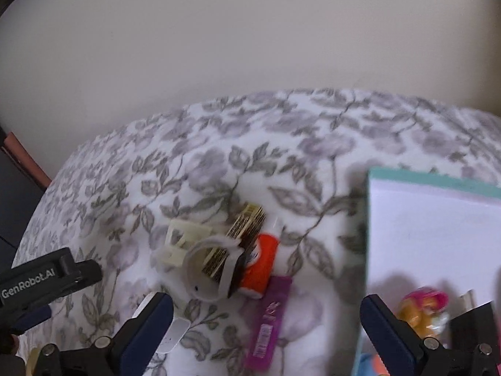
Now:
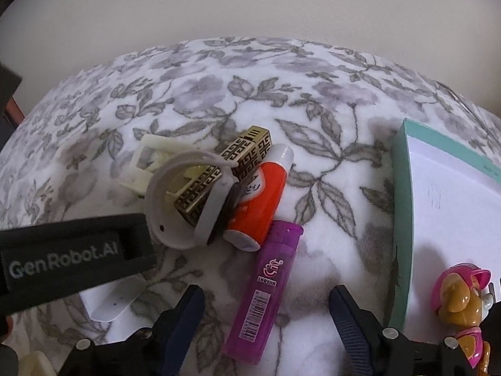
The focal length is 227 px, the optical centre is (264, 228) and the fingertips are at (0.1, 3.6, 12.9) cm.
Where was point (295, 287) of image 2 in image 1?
[290, 319]
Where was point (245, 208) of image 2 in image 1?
[249, 271]
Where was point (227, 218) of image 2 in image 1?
[238, 279]
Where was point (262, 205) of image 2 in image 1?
[261, 267]
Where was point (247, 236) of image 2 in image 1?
[253, 290]
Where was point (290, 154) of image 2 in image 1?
[280, 222]
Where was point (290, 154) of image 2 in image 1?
[279, 222]
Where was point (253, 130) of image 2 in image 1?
[250, 208]
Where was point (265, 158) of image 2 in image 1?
[262, 228]
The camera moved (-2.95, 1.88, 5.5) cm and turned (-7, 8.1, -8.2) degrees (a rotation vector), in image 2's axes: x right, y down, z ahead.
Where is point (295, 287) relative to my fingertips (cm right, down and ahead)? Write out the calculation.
Same point in image 1: (290, 319)
Lens distortion: small
Without the rotation = (290, 319) rotated by (7, -8.1, 8.2) degrees = (247, 288)
Shift in x = 247 - 295 = -48 px
Pixels from centre = 247 - 264 = -17 px
Depth = (focal length * move right - pixels from centre * move ahead) / shift = (227 * (-2.95) - (-17) * 5.5) / (-48) = (-669.65 - (-93.5)) / (-48) = -576.15 / (-48) = 12.0 cm
Right of the camera = (x - centre x) * depth / focal length = (295 - 264) * 12.0 / 227 = 1.6 cm
Down from the camera = (y - centre y) * depth / focal length = (287 - 228) * 12.0 / 227 = 3.1 cm
Offset = (right, down, depth) - fingertips = (1.6, 3.1, 12.0) - (0.1, 3.6, 12.9) = (1.5, -0.5, -0.9) cm
Between the fingers? yes
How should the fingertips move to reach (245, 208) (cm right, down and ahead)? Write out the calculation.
Same point in image 1: (249, 271)
Lens distortion: small
Without the rotation = (249, 271) rotated by (7, -8.1, 8.2) degrees = (213, 239)
Shift in x = 213 - 245 = -32 px
Pixels from centre = 213 - 264 = -51 px
Depth = (focal length * move right - pixels from centre * move ahead) / shift = (227 * (-2.95) - (-51) * 5.5) / (-32) = (-669.65 - (-280.5)) / (-32) = -389.15 / (-32) = 12.2 cm
Right of the camera = (x - centre x) * depth / focal length = (245 - 264) * 12.2 / 227 = -1.0 cm
Down from the camera = (y - centre y) * depth / focal length = (208 - 228) * 12.2 / 227 = -1.1 cm
Offset = (right, down, depth) - fingertips = (-1.0, -1.1, 12.2) - (0.1, 3.6, 12.9) = (-1.1, -4.7, -0.7) cm
Between the fingers? no
